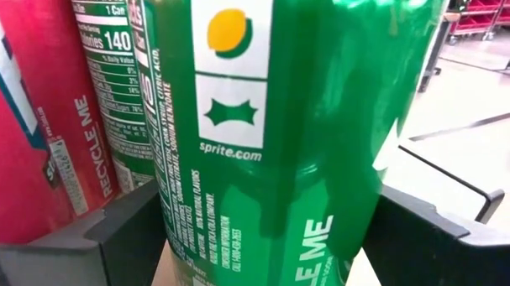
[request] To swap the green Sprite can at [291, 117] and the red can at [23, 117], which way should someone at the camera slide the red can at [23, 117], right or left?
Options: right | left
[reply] right
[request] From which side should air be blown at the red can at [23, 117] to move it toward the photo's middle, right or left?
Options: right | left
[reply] left
